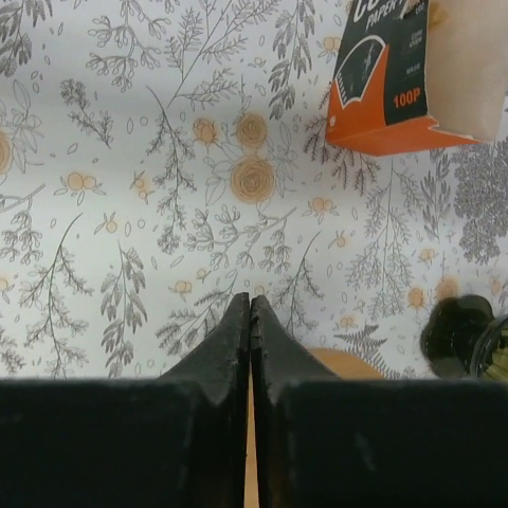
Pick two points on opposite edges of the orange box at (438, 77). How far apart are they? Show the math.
Real size ≈ 13.4 cm
Edge pixels: (334, 77), (507, 77)
Size in the image = 507 - 334 = 173 px
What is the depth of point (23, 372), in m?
0.318
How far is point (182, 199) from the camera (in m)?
0.337
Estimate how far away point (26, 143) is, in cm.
29.7
